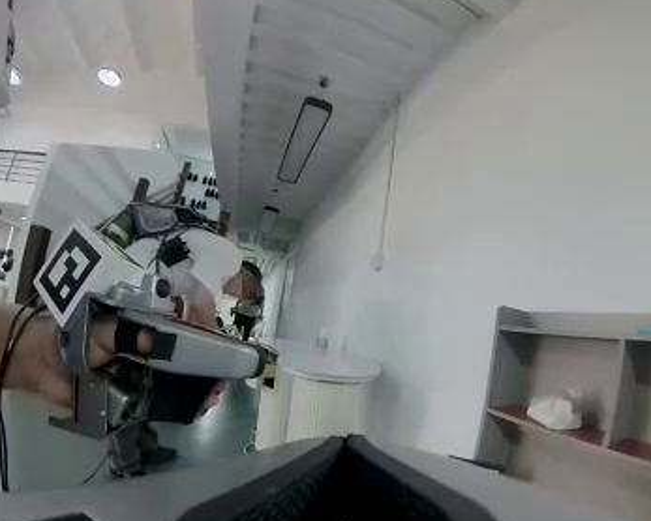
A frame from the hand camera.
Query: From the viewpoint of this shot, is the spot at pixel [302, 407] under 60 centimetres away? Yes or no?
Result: No
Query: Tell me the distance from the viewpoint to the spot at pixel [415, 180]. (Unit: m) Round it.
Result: Somewhere near 1.48 metres.
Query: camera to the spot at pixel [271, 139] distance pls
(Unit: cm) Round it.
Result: Maybe 266 centimetres.
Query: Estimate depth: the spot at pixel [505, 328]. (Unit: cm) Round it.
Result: Somewhere near 60 centimetres.
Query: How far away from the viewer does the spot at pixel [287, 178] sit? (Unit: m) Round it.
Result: 2.65 metres or so.
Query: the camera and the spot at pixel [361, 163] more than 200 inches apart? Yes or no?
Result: No
